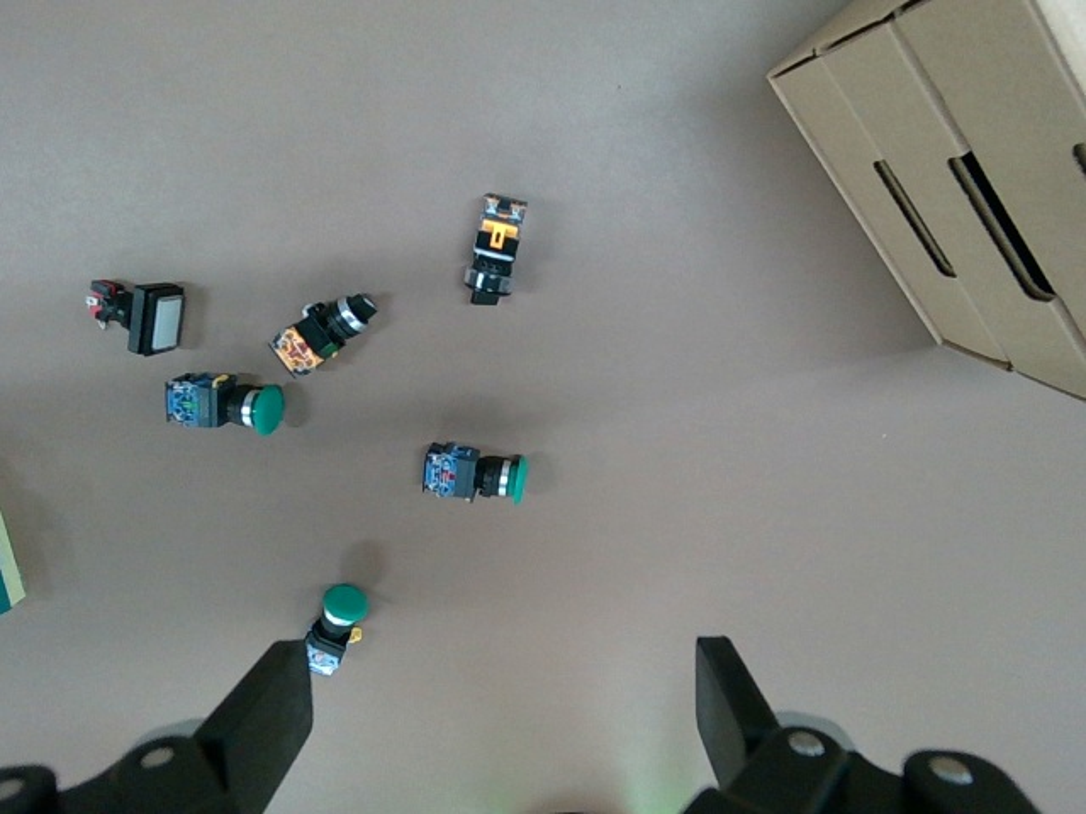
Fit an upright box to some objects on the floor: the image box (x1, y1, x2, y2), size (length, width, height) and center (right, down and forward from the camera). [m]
- small robot toy: [465, 193, 526, 305]; [0.075, 0.031, 0.035]; [-0.033, -0.109, 0.461] m
- small robot toy: [85, 280, 185, 356]; [0.066, 0.049, 0.035]; [-0.299, -0.072, 0.477] m
- small robot toy: [270, 293, 378, 376]; [0.077, 0.036, 0.028]; [-0.159, -0.059, 0.484] m
- small robot toy: [165, 373, 285, 436]; [0.083, 0.040, 0.031]; [-0.239, -0.006, 0.500] m
- small robot toy: [423, 443, 528, 504]; [0.076, 0.038, 0.031]; [-0.052, 0.049, 0.517] m

